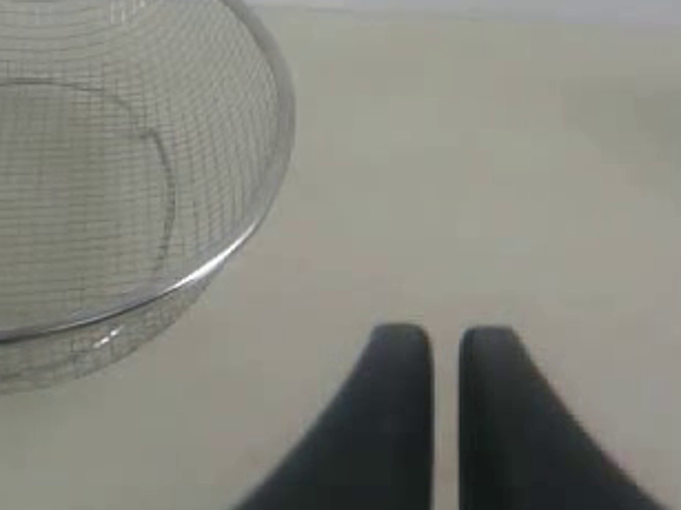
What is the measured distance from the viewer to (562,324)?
43.2 cm

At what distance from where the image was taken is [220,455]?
37.0 cm

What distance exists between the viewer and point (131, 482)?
1.179 ft

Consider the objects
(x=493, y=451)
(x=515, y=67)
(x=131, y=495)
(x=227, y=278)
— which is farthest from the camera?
(x=515, y=67)

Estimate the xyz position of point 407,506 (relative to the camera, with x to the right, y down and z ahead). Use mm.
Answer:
(5, 20, 90)

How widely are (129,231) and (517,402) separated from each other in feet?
1.284

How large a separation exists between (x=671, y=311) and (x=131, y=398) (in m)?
0.213

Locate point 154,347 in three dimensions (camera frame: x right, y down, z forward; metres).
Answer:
(-0.067, 0.033, 0.411)

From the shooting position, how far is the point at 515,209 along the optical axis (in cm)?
50.0

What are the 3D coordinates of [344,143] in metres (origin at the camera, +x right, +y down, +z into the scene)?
(0.002, -0.055, 0.539)

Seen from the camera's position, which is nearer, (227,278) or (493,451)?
(493,451)

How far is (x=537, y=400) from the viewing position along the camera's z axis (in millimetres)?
91

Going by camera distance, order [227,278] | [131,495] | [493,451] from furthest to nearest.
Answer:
[227,278], [131,495], [493,451]

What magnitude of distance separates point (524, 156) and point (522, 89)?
0.073 meters

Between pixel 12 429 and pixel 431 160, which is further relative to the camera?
pixel 431 160

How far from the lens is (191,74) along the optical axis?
1.771 feet

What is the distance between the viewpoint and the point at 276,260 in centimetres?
45.7

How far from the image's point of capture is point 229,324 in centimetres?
42.3

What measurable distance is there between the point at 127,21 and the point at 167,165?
10.3cm

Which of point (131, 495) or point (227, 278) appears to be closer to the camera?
point (131, 495)

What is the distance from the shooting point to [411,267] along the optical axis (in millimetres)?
458

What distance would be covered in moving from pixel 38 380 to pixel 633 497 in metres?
0.339

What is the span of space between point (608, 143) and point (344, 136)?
138 millimetres
